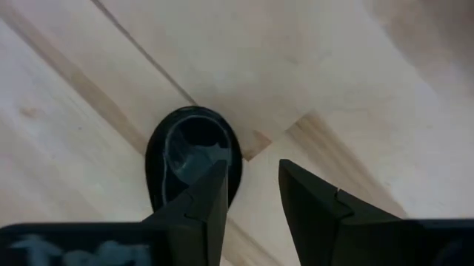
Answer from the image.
Compute the distance from the fingertips to the teardrop plate at <194, 159>.
Options: 3.8 cm | 2.1 cm | 1.2 cm | 6.6 cm
Answer: 3.8 cm
